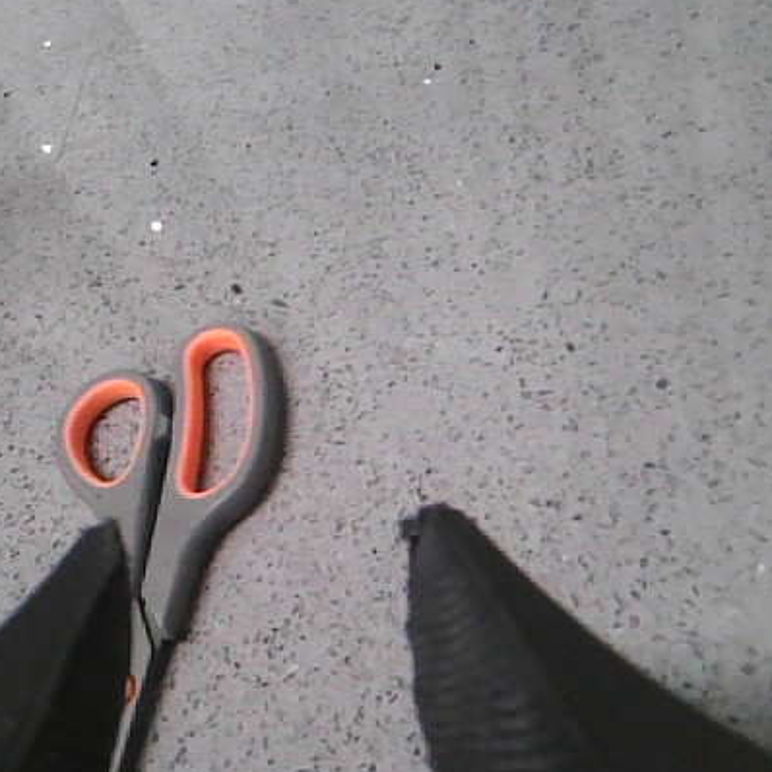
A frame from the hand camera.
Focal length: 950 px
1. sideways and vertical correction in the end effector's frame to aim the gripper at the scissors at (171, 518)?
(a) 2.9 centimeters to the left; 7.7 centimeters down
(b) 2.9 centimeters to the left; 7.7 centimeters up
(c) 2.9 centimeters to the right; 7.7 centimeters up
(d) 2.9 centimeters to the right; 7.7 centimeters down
(a) 2.9 centimeters to the left; 7.7 centimeters down
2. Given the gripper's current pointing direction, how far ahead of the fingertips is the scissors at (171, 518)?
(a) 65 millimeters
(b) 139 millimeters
(b) 139 millimeters
